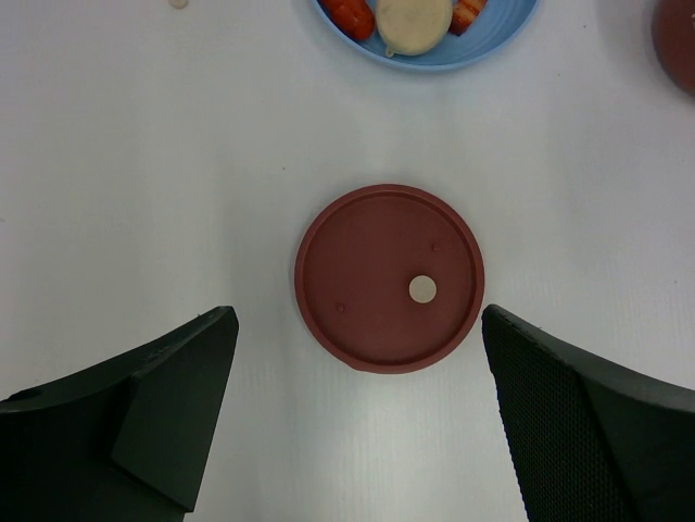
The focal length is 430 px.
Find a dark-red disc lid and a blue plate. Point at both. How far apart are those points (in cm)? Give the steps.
Dark-red disc lid: at (382, 236), depth: about 33.5 cm
Blue plate: at (503, 19), depth: about 35.3 cm
Offset across the image: about 21.1 cm
Depth offset = 35.3 - 33.5 = 1.8 cm
Total distance = sqrt(offset across the image^2 + depth offset^2) = sqrt(21.1^2 + 1.8^2) = 21.2 cm
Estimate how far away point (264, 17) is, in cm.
35.5
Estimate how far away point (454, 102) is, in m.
0.35
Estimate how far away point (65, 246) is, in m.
0.33
